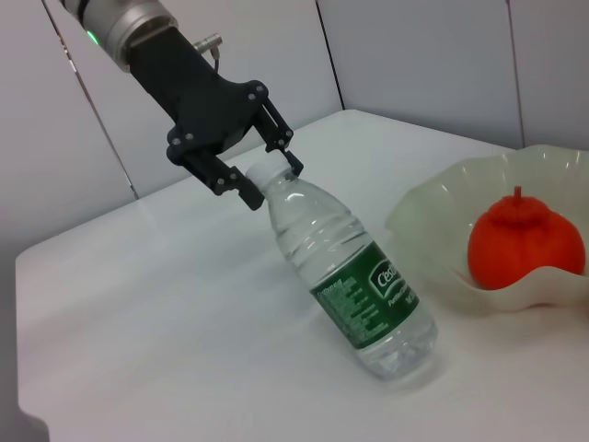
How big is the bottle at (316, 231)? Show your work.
Actual size ≈ 18.5 cm
Endpoints: (263, 159), (416, 366)
Size in pixels = √((416 - 263)² + (366 - 159)²) = 257 px
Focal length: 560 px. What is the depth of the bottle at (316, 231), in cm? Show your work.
Depth = focal length × actual size / size in pixels = 560 × 18.5 / 257 = 40.3 cm
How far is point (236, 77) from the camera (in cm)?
91.7
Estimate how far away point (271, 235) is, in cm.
66.4
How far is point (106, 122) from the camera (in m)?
0.845
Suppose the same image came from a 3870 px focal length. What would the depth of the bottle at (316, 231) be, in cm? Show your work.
Depth = focal length × actual size / size in pixels = 3870 × 18.5 / 257 = 278.6 cm
